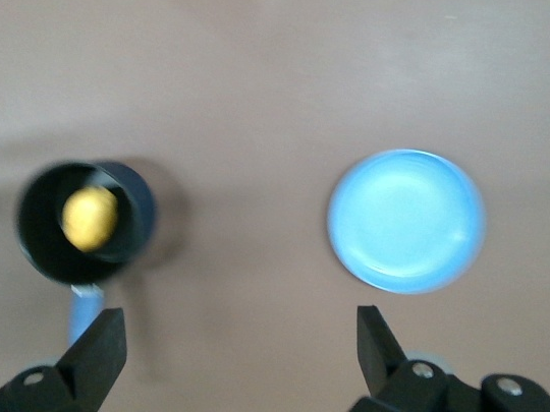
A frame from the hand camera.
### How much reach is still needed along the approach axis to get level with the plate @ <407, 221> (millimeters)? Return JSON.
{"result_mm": 377}

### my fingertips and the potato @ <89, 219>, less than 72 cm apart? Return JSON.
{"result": true}

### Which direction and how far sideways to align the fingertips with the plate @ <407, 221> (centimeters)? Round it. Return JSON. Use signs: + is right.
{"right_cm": 21}

